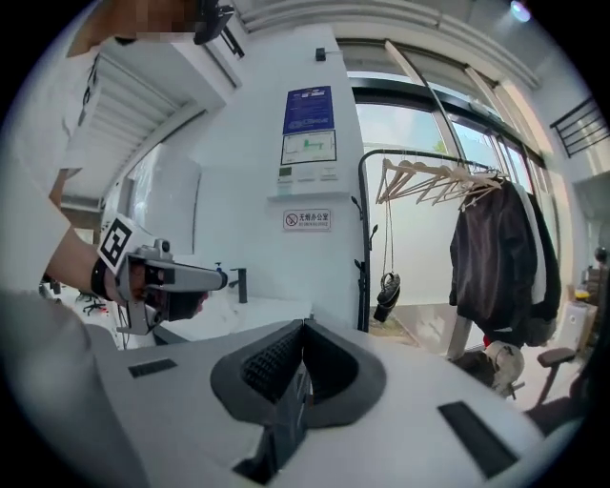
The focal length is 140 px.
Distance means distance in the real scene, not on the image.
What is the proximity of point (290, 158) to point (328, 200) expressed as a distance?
1.046ft

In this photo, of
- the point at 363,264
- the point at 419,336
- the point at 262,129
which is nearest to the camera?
the point at 363,264

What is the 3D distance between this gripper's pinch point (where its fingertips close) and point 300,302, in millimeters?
648

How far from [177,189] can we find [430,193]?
1.61m

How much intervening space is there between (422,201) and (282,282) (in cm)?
100.1

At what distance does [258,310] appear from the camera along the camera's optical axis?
24.64 inches

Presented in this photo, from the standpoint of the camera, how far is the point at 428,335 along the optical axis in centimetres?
102.4

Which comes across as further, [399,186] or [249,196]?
[249,196]

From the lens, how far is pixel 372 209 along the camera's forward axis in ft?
2.69

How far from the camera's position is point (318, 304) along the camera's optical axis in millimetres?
694

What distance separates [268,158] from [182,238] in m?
0.77

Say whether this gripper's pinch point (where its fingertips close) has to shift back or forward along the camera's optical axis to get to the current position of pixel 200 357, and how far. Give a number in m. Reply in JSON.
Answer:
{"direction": "back", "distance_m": 0.062}

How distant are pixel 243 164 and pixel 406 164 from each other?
0.93 metres

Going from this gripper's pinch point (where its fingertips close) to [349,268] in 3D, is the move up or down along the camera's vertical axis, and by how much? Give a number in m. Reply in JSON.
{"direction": "down", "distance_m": 0.050}

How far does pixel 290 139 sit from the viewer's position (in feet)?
2.36

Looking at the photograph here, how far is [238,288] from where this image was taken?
673 millimetres

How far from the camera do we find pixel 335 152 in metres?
0.67

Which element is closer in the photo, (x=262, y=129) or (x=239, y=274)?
(x=239, y=274)

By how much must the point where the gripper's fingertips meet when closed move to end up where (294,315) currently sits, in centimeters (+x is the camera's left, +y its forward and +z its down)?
(4.9, 50.4, 25.4)

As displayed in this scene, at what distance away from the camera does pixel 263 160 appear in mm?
784

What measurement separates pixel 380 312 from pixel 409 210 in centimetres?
66.5

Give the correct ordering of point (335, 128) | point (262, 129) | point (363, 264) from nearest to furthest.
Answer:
point (363, 264)
point (335, 128)
point (262, 129)

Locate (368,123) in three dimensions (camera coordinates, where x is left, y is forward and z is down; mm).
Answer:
(-572, 1024, -1142)

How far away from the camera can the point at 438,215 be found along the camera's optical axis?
29.49 inches

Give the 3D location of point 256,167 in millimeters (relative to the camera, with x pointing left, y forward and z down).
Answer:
(305, 793, -491)

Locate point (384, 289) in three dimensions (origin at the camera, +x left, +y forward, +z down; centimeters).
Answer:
(-32.0, 53.4, 17.4)
